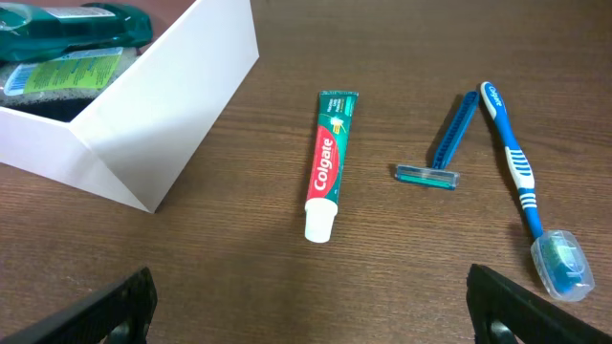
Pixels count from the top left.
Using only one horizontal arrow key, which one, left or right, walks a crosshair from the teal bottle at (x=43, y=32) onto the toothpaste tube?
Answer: Right
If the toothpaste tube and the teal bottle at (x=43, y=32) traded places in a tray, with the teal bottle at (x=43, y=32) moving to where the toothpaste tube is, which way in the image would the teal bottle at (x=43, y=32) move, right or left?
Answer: Right
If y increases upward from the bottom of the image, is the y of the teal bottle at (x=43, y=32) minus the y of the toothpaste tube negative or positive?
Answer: Positive
